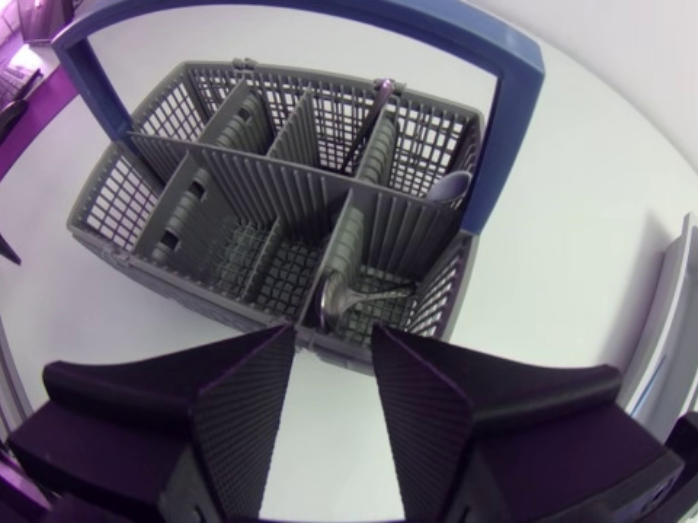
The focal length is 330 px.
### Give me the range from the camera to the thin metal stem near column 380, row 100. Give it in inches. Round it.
roughly 7 inches

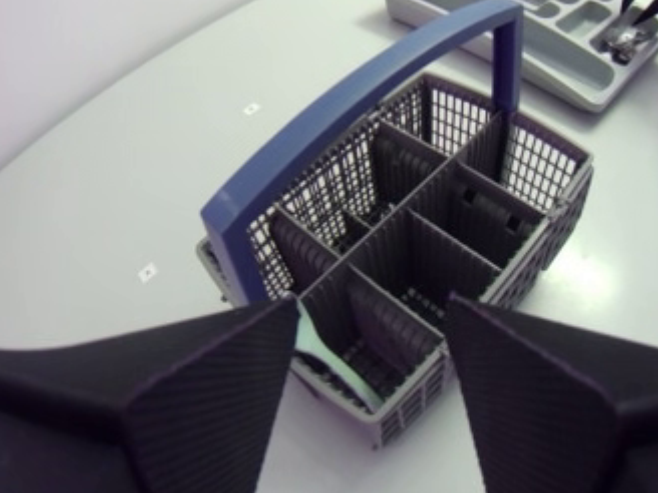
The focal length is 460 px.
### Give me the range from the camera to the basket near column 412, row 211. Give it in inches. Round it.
roughly 10 inches

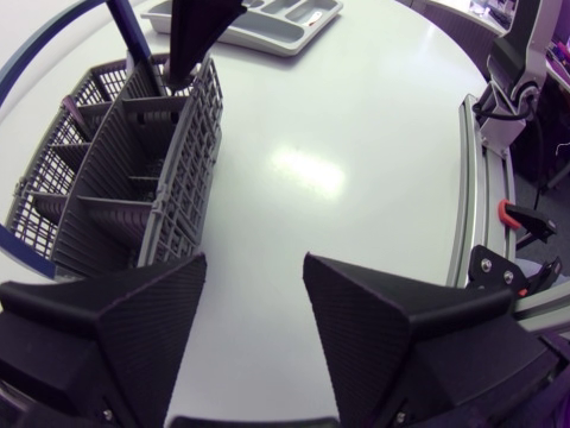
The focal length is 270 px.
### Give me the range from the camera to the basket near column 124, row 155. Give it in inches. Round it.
roughly 8 inches

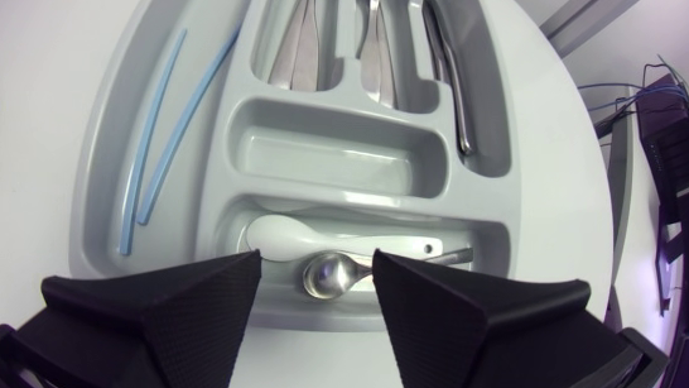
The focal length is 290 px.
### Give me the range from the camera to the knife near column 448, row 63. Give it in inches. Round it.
roughly 9 inches

